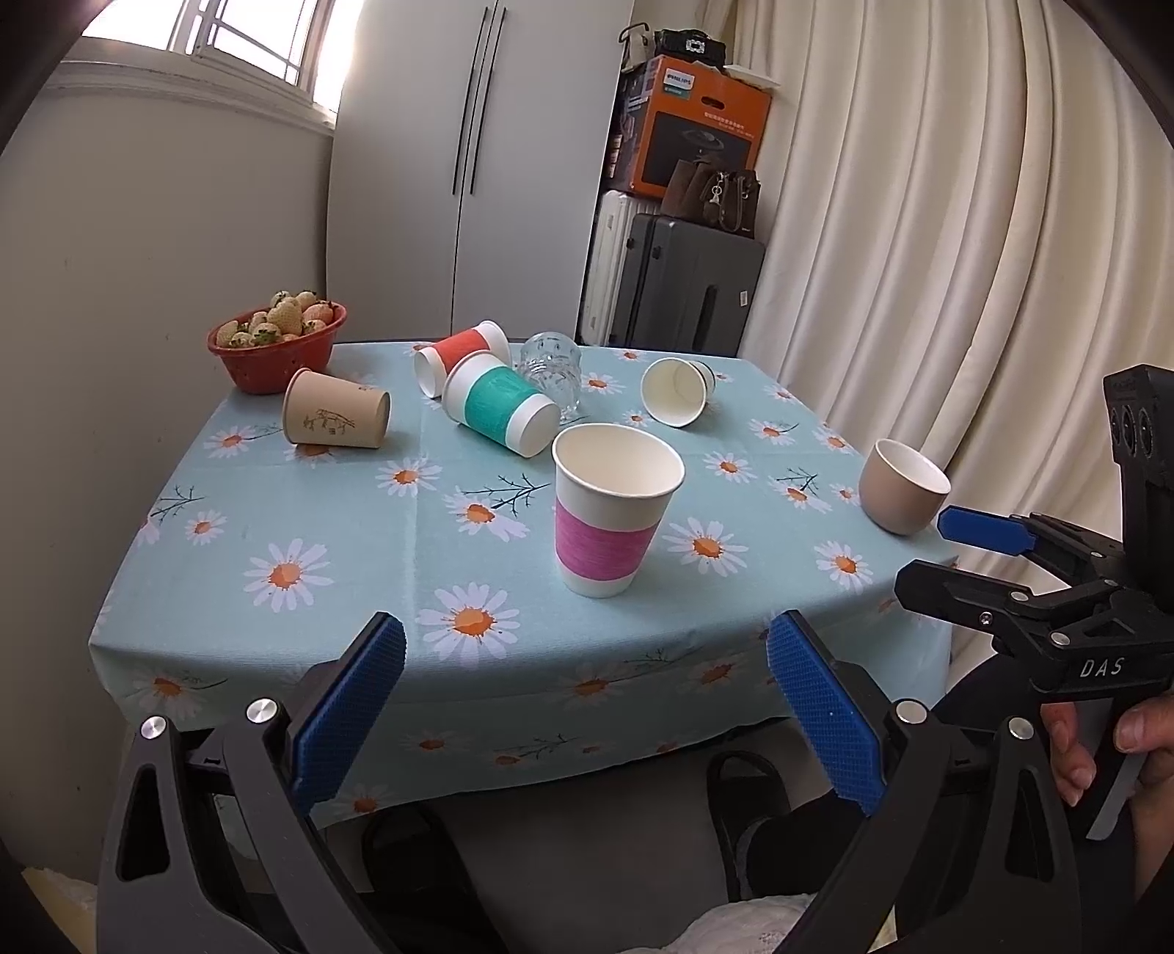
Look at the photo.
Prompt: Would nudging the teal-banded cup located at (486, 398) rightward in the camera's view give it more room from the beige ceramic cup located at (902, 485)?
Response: No.

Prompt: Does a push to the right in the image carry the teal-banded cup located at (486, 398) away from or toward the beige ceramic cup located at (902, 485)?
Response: Toward.

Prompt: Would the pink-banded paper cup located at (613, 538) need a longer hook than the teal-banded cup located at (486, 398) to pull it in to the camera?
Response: No.

